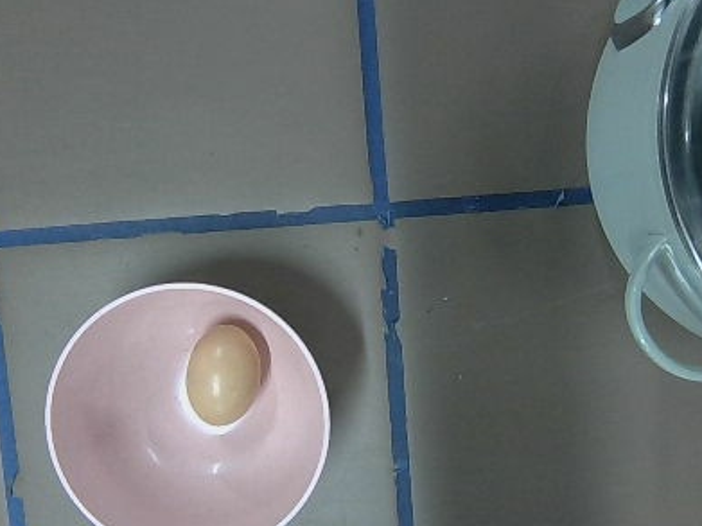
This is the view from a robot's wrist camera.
Tell me the distance between the camera and the spot at pixel (x=492, y=29). Give it in mm. Approximately 477 millimeters
Tell me the distance between the camera and the spot at pixel (x=241, y=386). Give it in mm. Approximately 461 millimeters
Tell me the distance between the camera and the spot at pixel (x=627, y=225). Give it in mm. Approximately 405 millimeters
Tell me the distance between the camera and the spot at pixel (x=607, y=137). Give it in mm. Approximately 414 millimeters
Tell me the distance between the camera and the spot at pixel (x=356, y=187). Give it in mm. Approximately 487 millimeters
Tell me the distance between the camera and the spot at pixel (x=307, y=76). Give it in mm. Approximately 483 millimeters
Find the depth of the spot at pixel (x=26, y=51). Give it in mm. Approximately 486 millimeters
What's the spatial distance between the spot at pixel (x=241, y=386) and the spot at pixel (x=26, y=51), in mm? Approximately 230 millimeters
